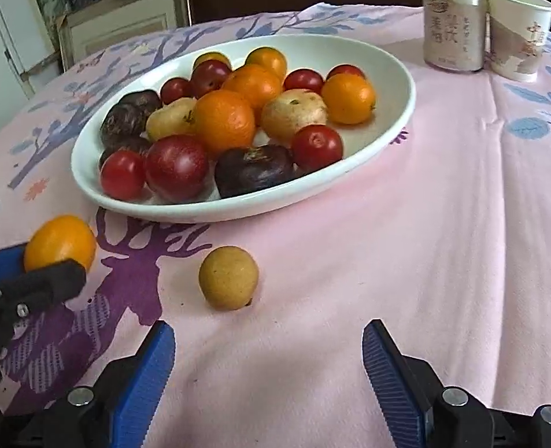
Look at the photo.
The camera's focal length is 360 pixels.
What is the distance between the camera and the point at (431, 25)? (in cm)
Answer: 27.6
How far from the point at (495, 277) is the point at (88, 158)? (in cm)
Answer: 26.9
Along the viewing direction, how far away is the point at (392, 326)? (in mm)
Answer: 141
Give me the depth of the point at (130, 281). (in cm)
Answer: 18.0
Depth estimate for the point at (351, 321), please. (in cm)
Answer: 14.6
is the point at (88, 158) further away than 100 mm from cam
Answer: Yep.
